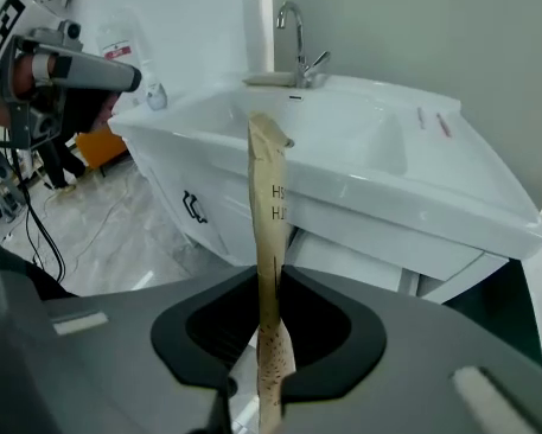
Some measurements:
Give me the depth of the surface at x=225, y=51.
roughly 53.0 centimetres
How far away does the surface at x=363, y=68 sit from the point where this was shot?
roughly 46.1 centimetres
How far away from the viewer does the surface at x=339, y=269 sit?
roughly 38.6 centimetres
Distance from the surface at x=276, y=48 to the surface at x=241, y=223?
roughly 74.5 centimetres
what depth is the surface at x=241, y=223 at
roughly 42.2 centimetres
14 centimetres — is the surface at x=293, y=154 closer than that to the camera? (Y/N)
N
